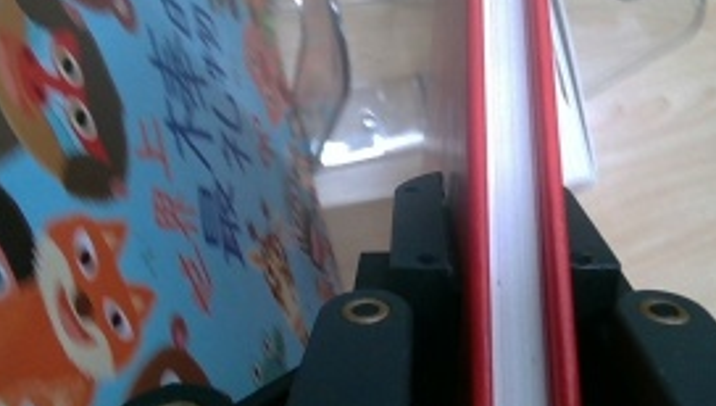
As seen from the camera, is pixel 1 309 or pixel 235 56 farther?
pixel 235 56

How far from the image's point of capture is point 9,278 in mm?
93

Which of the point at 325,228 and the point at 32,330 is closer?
the point at 32,330

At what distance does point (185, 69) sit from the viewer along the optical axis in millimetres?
187

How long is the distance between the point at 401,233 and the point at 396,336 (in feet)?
0.080

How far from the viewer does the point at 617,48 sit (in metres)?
0.398

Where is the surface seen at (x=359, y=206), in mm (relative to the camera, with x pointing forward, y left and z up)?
(335, -2, -2)

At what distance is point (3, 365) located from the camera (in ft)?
0.284

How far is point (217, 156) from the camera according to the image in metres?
0.192

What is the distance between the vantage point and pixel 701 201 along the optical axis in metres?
0.387

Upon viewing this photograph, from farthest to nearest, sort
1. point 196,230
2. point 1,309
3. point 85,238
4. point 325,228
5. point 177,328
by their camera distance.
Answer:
point 325,228, point 196,230, point 177,328, point 85,238, point 1,309

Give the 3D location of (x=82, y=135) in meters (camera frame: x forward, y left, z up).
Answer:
(0.123, 0.055, 0.014)

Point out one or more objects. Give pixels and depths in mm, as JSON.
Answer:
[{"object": "red book", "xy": [509, 162], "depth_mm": 76}]

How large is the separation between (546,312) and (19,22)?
108mm

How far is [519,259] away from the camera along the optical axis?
72 millimetres

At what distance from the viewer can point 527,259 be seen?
2.84 inches

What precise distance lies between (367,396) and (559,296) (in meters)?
0.028

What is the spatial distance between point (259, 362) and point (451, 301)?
10.9 cm
